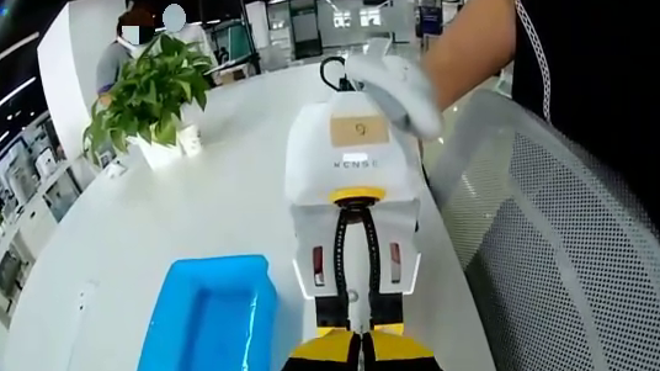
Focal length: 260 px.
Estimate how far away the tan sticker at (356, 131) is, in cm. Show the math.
Actual size ~ 2.4 cm
Edges: (330, 132), (387, 130)
Size in pixels = sqrt((387 - 330)**2 + (132 - 130)**2) = 57 px
Depth = focal length * actual size / size in pixels = 260 * 2.4 / 57 = 10.9 cm
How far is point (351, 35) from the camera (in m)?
4.522
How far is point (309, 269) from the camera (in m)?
0.167
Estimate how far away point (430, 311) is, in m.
0.230
